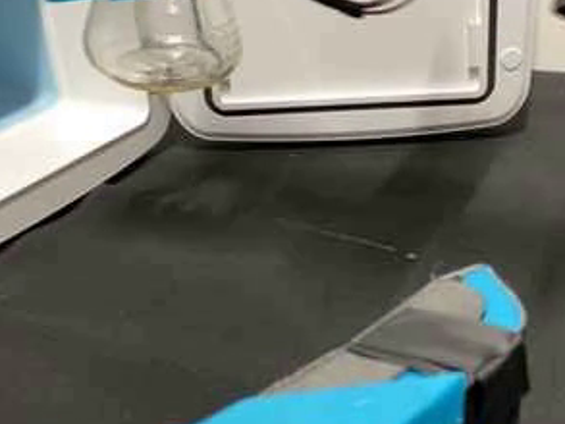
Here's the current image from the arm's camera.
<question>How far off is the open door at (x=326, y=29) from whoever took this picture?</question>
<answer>61.4 cm.</answer>
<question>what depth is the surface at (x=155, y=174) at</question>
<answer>61.3 cm.</answer>
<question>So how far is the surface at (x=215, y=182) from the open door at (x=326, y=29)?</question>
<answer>13.6 cm.</answer>
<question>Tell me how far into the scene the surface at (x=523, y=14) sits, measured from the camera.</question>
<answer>59.2 cm.</answer>
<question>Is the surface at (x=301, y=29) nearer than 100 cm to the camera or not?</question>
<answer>Yes.</answer>
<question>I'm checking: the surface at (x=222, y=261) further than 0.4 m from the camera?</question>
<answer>Yes.</answer>
